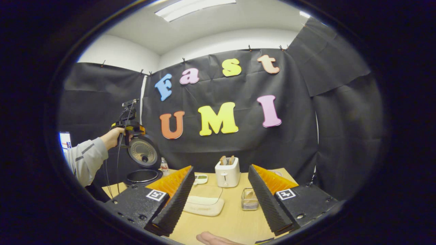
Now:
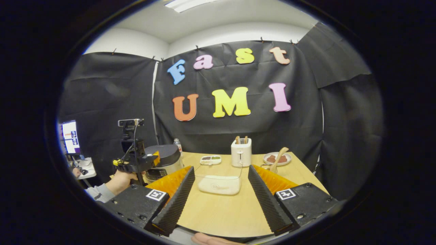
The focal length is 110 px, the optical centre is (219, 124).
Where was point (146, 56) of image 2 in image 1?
[134, 70]
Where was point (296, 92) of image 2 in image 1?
[287, 103]
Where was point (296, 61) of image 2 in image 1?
[286, 69]
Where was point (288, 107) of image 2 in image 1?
[278, 121]
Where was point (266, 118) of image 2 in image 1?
[254, 135]
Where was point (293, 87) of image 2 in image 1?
[284, 98]
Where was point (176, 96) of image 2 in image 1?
[163, 113]
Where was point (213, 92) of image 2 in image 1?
[199, 109]
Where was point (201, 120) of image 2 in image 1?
[188, 139]
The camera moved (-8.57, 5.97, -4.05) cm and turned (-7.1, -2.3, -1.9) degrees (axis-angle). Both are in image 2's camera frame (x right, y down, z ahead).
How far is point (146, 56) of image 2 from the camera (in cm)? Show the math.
Same point in image 1: (134, 70)
Lens distortion: too large to triangulate
Estimated depth: about 101.2 cm
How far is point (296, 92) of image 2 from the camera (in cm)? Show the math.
Same point in image 1: (287, 103)
Lens distortion: too large to triangulate
Estimated depth: about 82.7 cm
